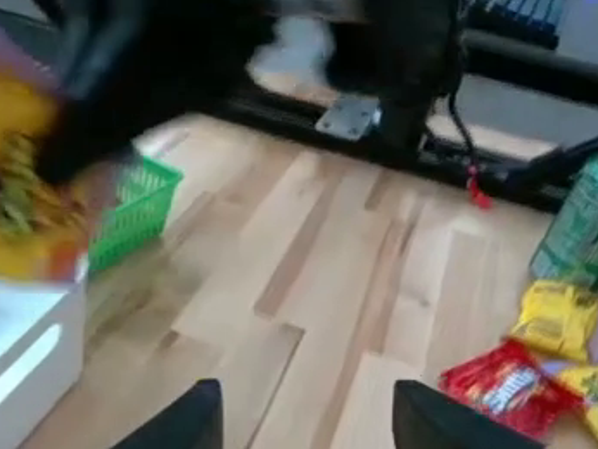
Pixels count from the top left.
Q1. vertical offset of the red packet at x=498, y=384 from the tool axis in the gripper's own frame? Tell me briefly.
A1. It's 121 mm down in the gripper's frame.

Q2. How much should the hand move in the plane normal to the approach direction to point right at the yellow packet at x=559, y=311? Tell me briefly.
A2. Go 220 mm to the right and 95 mm down.

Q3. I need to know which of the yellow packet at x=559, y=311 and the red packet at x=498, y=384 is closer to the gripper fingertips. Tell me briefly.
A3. The red packet, it's closer.

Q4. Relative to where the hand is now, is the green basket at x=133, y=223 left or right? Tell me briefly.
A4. Hmm, left.

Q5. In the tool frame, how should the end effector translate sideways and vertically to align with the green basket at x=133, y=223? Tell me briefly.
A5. Go 106 mm to the left and 30 mm down.

